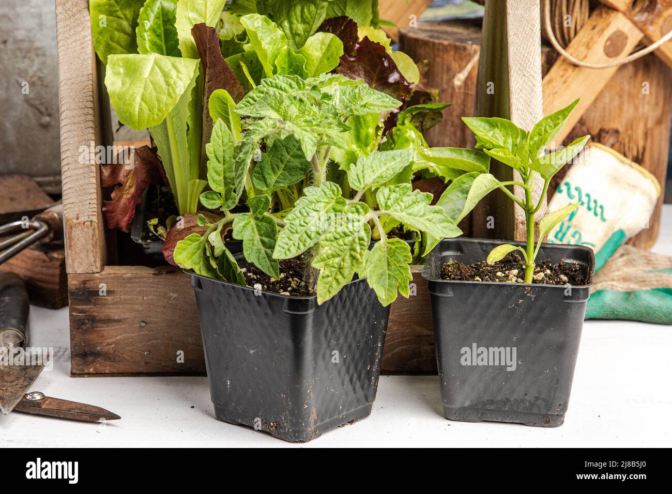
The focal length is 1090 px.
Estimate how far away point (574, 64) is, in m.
0.90
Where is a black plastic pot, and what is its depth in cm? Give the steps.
Pixel: (290, 356)
Edges: (203, 344), (379, 370)
Span in the image = √((379 − 203)² + (370 − 344)²) = 178 px
Real span ≈ 10.2 cm
Depth = focal length × real span / span in the image = 1090 × 10.2 / 178 = 62.5 cm
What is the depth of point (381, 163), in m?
0.61
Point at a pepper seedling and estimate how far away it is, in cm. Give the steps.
Pixel: (525, 165)
Edges: (488, 262), (575, 101)
Span in the image = √((575 − 488)² + (262 − 101)²) = 183 px
Real span ≈ 10.6 cm
Depth = focal length × real span / span in the image = 1090 × 10.6 / 183 = 63.1 cm
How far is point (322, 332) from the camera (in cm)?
61.1
